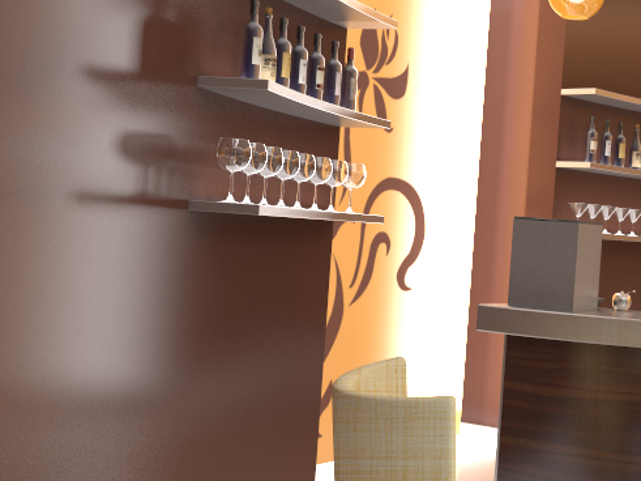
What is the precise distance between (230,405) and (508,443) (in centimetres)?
107

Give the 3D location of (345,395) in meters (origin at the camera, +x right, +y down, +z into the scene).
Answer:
(0.06, 0.36, 2.69)

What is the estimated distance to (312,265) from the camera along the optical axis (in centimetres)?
512

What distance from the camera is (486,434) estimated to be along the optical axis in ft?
25.6

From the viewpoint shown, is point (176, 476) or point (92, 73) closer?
point (92, 73)

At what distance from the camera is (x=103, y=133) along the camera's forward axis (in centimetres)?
321

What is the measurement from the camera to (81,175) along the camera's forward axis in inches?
120

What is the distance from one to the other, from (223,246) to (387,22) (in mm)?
1350

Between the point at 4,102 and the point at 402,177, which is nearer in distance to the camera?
the point at 4,102

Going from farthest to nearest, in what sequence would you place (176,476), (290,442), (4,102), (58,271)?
(290,442), (176,476), (58,271), (4,102)

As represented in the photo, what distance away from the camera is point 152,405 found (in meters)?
3.82

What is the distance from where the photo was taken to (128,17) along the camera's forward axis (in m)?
3.35

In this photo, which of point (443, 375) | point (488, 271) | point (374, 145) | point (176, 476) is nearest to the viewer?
point (176, 476)

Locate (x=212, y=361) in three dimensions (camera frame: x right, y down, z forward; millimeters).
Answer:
(-391, 441, 4323)

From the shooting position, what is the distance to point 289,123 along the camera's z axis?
4.83 meters

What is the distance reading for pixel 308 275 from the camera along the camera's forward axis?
5.10m

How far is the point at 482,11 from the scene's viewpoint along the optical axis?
763cm

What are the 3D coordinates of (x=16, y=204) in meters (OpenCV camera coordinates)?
(-0.64, -0.08, 2.55)

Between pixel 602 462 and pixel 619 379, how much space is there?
305mm

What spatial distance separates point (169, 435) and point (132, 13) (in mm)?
1441

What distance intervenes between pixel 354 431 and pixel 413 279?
15.0 ft

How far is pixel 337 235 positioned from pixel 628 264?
2194mm

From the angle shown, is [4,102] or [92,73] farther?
[92,73]
